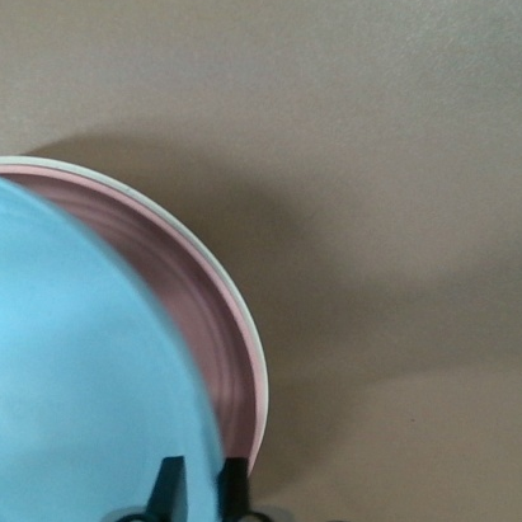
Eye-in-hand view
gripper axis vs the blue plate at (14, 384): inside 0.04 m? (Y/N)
N
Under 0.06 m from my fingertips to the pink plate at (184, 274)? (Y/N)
N
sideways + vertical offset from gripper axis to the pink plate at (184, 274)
left: 0.009 m, then up: 0.067 m
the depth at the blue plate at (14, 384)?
0.181 m
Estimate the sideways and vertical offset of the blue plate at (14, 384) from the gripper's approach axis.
left: 0.071 m, then up: 0.028 m
